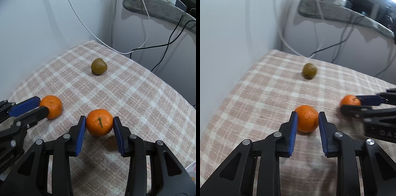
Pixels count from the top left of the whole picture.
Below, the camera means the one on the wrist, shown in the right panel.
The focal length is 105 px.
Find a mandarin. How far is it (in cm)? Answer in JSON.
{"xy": [307, 118], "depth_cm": 12.3}
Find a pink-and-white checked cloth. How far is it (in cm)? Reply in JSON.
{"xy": [250, 97], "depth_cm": 15.9}
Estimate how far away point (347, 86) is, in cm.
23.6
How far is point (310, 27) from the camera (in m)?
0.374
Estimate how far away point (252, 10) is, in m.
0.147
